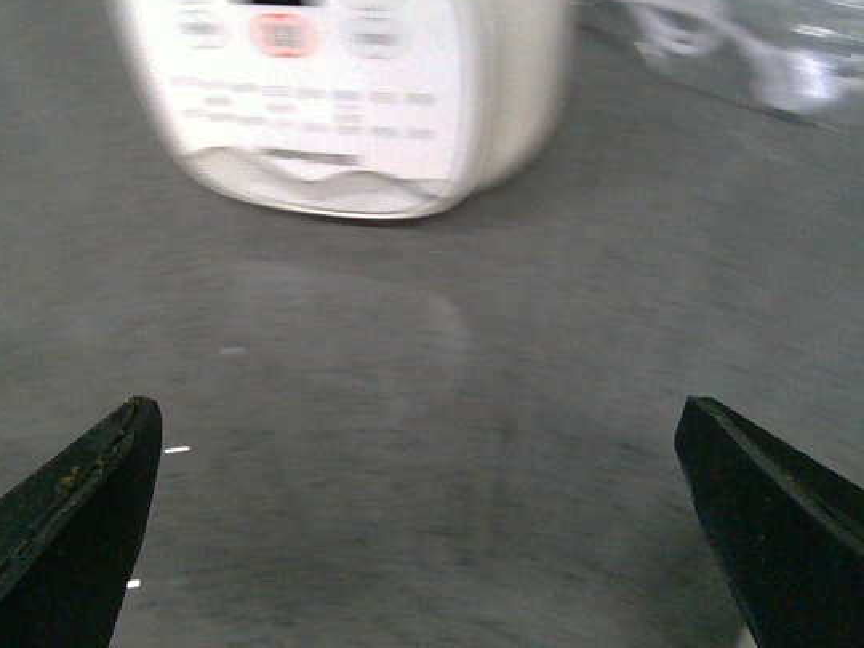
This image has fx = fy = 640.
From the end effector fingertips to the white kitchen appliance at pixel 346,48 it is 171 mm.
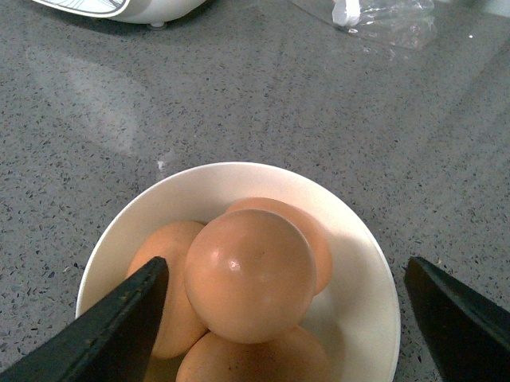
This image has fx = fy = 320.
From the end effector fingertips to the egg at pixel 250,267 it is 16 mm.
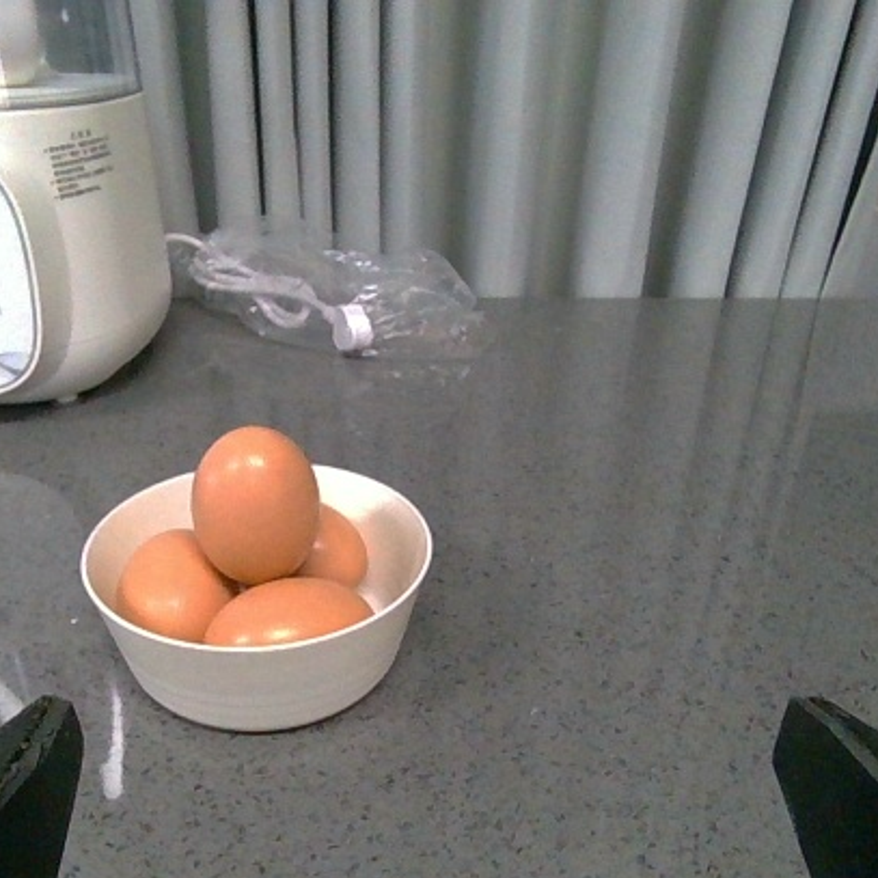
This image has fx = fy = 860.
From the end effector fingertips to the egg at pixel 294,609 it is 167 mm.
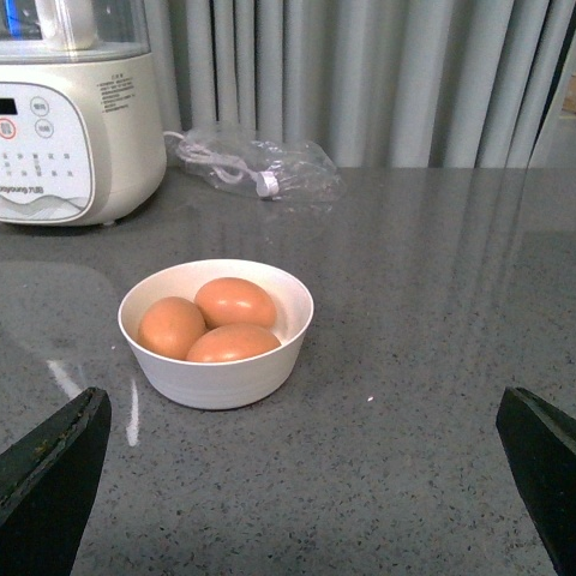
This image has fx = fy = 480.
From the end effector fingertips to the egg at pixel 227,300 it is 213 mm.
